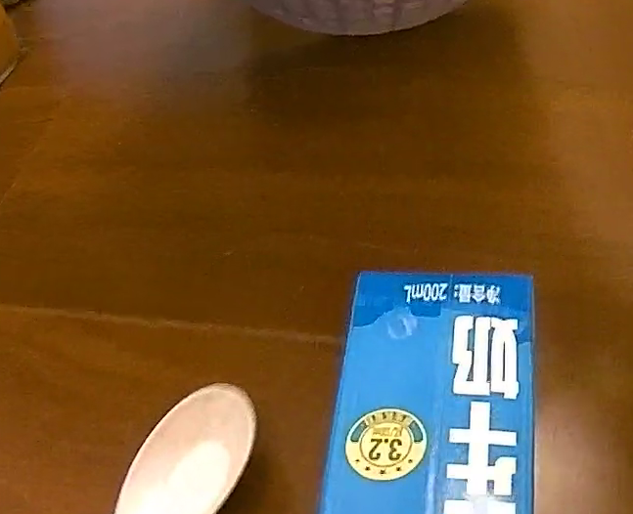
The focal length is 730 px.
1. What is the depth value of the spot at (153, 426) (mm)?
230
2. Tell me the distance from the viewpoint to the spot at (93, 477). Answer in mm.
222
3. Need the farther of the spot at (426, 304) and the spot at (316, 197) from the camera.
spot at (316, 197)
